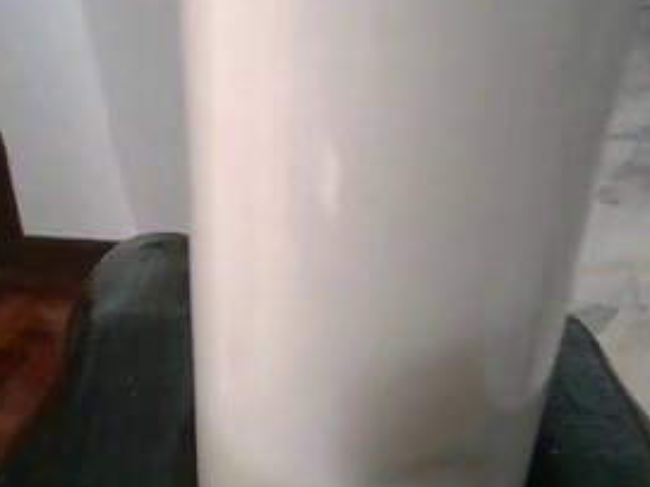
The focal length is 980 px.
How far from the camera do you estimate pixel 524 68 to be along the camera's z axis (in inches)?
2.37

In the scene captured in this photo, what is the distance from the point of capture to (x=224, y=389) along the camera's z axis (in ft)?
0.191

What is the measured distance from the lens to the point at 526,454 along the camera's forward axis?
2.51 inches

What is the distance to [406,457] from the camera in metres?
0.057

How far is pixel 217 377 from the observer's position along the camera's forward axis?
0.058 m

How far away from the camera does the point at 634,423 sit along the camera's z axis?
0.068m

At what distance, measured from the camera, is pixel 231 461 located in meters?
0.059
